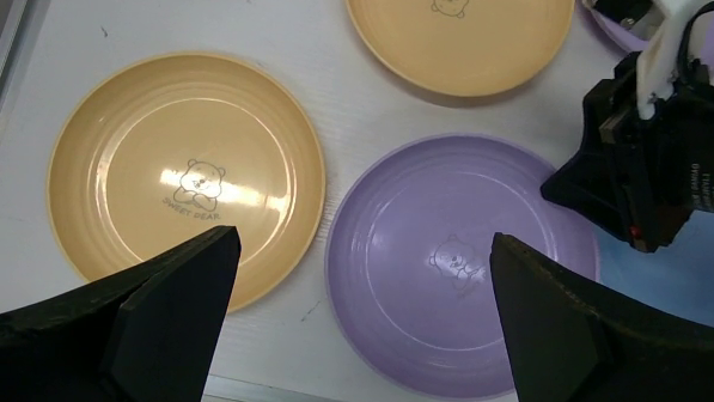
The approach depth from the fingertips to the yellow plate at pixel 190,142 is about 7 inches.
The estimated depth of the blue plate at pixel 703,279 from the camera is 16 inches.
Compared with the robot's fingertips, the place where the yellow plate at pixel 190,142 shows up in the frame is higher.
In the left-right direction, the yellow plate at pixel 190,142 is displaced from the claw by 6 inches to the left.
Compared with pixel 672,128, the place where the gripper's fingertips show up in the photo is lower.
